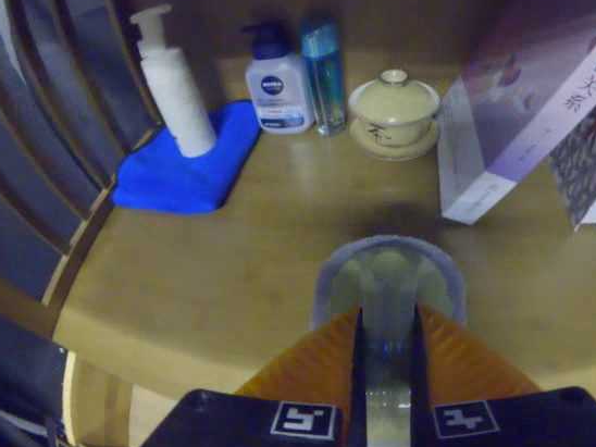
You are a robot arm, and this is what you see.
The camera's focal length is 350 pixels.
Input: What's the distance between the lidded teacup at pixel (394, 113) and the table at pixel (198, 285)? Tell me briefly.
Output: approx 0.232 m
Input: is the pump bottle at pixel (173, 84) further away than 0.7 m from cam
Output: No.
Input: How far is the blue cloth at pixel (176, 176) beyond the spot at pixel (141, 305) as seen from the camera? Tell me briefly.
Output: By about 0.057 m.
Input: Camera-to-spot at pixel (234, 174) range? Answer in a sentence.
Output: Its depth is about 0.341 m.
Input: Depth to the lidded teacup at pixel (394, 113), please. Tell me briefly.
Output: Roughly 0.273 m from the viewpoint.
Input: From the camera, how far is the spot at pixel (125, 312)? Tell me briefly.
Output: Somewhere near 0.270 m.
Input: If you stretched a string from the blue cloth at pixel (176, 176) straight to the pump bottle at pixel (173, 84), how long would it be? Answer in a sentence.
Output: They're about 0.101 m apart.
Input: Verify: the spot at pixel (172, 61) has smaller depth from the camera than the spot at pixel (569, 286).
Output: No.
